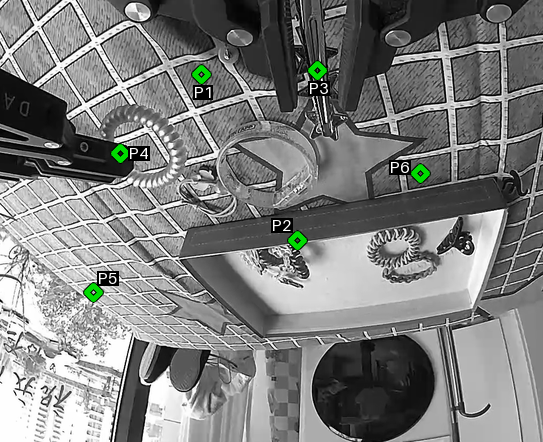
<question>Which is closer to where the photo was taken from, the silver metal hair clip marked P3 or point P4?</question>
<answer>the silver metal hair clip marked P3</answer>
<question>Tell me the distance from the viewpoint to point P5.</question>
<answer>50.5 cm</answer>
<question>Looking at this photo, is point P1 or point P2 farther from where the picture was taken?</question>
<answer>point P2</answer>
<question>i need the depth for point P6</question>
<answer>23.8 cm</answer>
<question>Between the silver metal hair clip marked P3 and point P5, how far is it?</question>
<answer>54.6 cm</answer>
